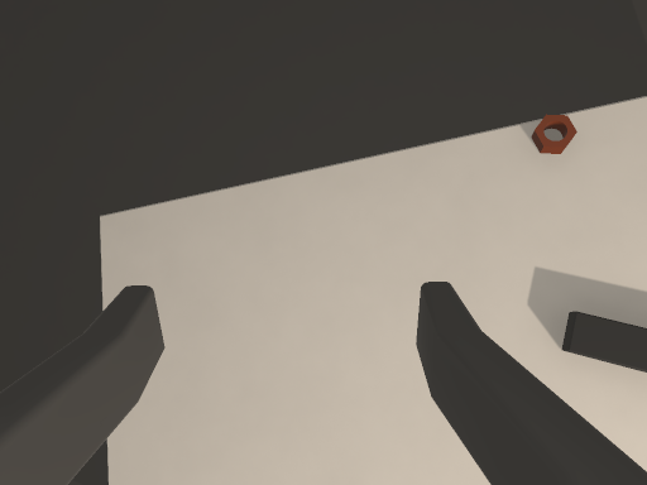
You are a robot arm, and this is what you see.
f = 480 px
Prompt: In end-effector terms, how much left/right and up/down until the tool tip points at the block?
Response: Right by 198mm, down by 124mm.

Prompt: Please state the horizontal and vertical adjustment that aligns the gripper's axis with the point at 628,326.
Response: Right by 212mm, down by 115mm.

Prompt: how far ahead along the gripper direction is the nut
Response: 262mm.

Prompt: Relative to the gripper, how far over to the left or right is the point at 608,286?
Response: Right by 213mm.

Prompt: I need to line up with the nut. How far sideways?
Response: Right by 189mm.

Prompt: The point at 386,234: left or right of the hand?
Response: Right.

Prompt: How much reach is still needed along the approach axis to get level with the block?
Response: 155mm.

